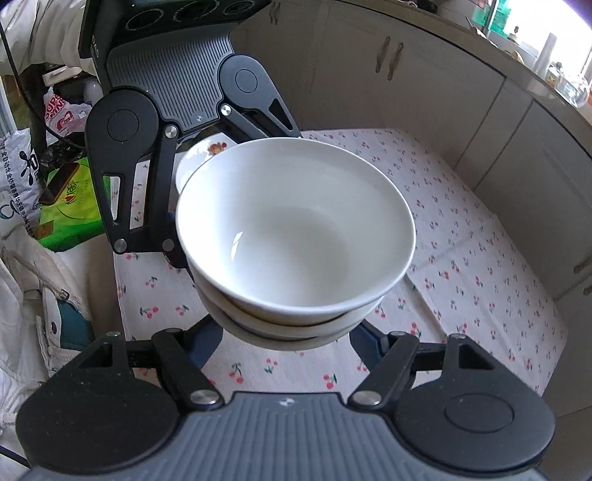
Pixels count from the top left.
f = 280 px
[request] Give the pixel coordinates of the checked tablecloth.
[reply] Not in frame
